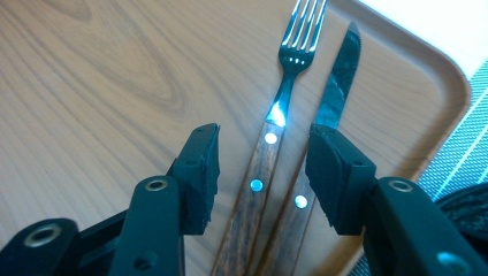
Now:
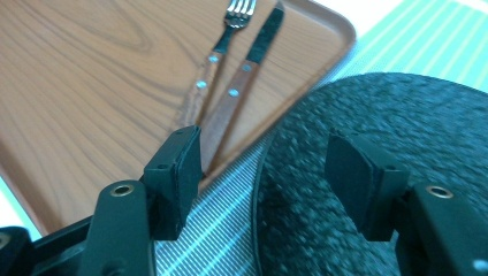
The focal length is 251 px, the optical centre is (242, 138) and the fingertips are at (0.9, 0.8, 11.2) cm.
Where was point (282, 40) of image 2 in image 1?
[360, 93]
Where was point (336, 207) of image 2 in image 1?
out of view
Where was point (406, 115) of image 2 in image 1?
out of view
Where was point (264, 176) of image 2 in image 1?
out of view
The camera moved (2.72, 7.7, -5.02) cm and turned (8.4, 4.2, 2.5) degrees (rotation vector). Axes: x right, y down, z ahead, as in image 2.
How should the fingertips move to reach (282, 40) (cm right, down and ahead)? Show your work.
Match in image 1: (360, 93)
Lens distortion: small
Without the rotation = (360, 93) rotated by (-8.4, -4.2, -2.5) degrees = (335, 127)
Disparity in y = 127 - 40 = 87 px
Pixels from centre = 127 - 138 = -11 px
Depth = (focal length · move down - pixels from centre · move ahead) / disparity = (251 · 7.7 - (-11) · (-5.02)) / 87 = (1932.7 - 55.22) / 87 = 1877.48 / 87 = 21.6 cm
Right of the camera = (x - centre x) · depth / focal length = (282 - 242) · 21.6 / 251 = 3.4 cm
Down from the camera = (y - centre y) · depth / focal length = (40 - 138) · 21.6 / 251 = -8.4 cm
From the fingertips = (right, down, depth) - fingertips = (3.4, -8.4, 21.6) - (0.9, 0.8, 11.2) = (2.5, -9.2, 10.4) cm
Would closing now pinch that exact spot? no
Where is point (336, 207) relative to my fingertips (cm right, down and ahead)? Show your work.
Match in image 1: out of view, so can't triangulate
Depth ≈ 12.9 cm
Right of the camera = (x - centre x) · depth / focal length = (336 - 242) · 12.9 / 251 = 4.8 cm
Down from the camera = (y - centre y) · depth / focal length = (207 - 138) · 12.9 / 251 = 3.5 cm
From the fingertips = (right, down, depth) - fingertips = (4.8, 3.5, 12.9) - (0.9, 0.8, 11.2) = (3.9, 2.7, 1.7) cm
Would closing now pinch that exact spot? no
